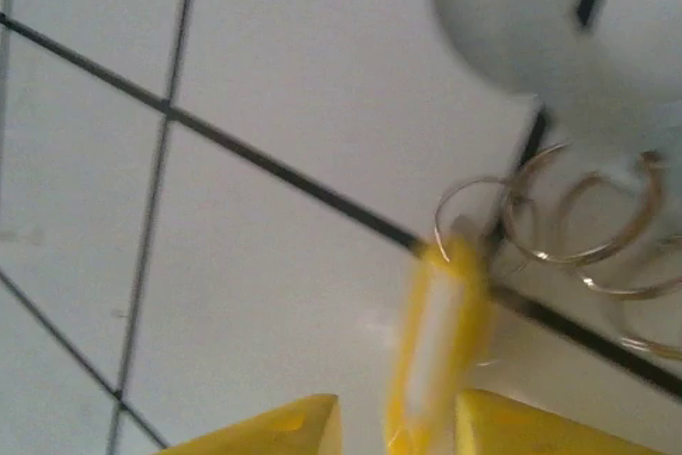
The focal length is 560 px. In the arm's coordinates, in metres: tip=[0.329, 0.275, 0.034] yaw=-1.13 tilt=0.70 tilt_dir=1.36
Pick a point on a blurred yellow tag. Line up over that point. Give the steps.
Blurred yellow tag: at (431, 344)
Going straight down, the gripper lands at: (453, 384)
Error right in the picture ≈ -0.006 m
Error up in the picture ≈ 0.007 m
Picture right, in the arm's axes = (cos(yaw), sin(yaw)) = (cos(-1.13), sin(-1.13)) = (0.427, -0.904)
Picture up, in the arm's axes = (-sin(yaw), cos(yaw)) = (0.904, 0.427)
Move = error right × picture right + error up × picture up = -0.006 × (0.427, -0.904) + 0.007 × (0.904, 0.427) = (0.004, 0.008) m
New position = tip + move = (0.329, 0.275) + (0.004, 0.008) = (0.333, 0.283) m
Distance to move = √(0.004² + 0.008²) = 0.009 m
Lined up already (within 0.02 m)? 0.009 < 0.02, so yes
